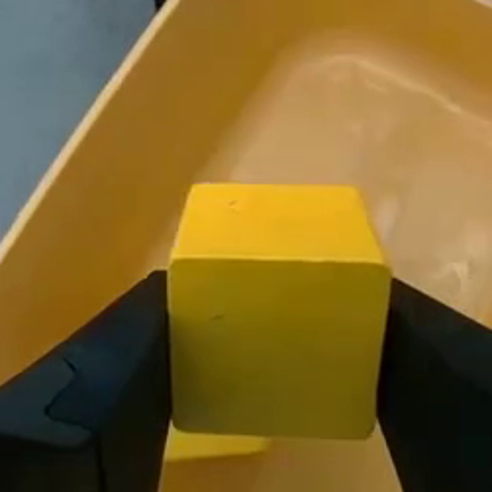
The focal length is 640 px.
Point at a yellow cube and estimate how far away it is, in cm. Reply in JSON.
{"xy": [279, 310], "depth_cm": 8.3}
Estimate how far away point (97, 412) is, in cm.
6.1
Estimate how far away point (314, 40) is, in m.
0.171
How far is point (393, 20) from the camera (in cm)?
16.2
